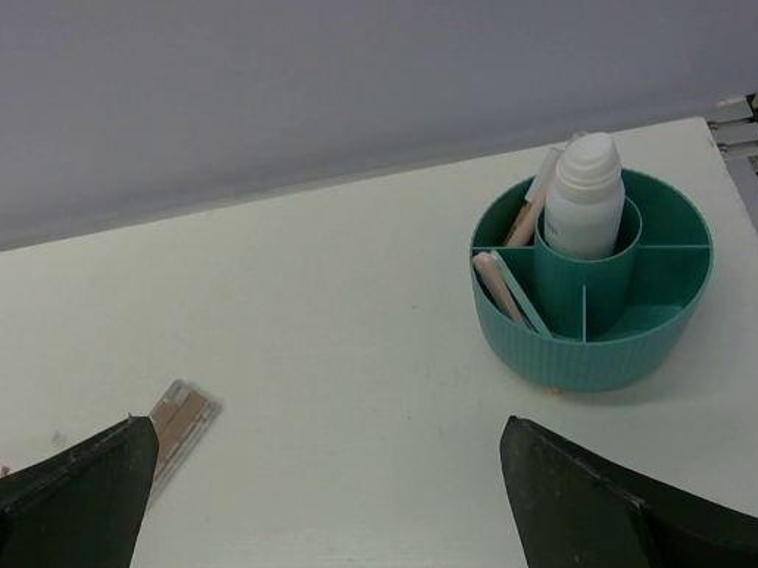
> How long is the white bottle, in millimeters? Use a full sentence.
Tip to tip, the white bottle measures about 73 mm.
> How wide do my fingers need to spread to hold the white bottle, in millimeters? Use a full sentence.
In reality, the white bottle is 41 mm wide.
